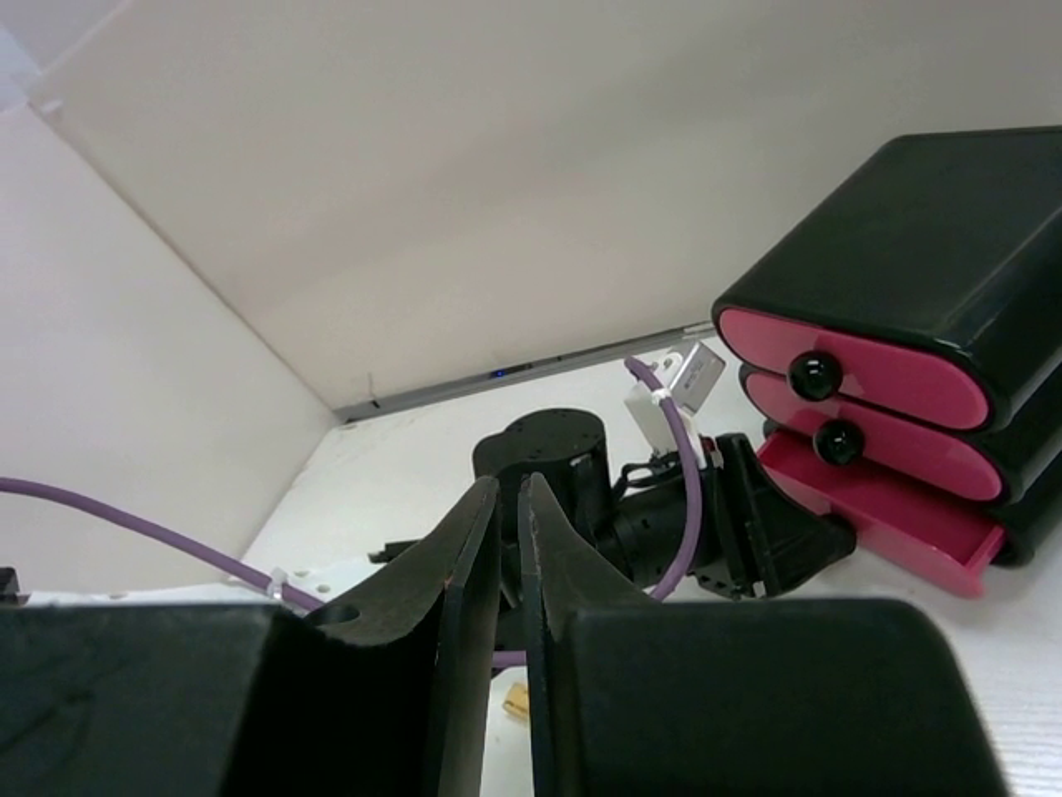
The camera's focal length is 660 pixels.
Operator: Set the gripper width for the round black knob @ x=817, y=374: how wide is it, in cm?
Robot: 2.9 centimetres
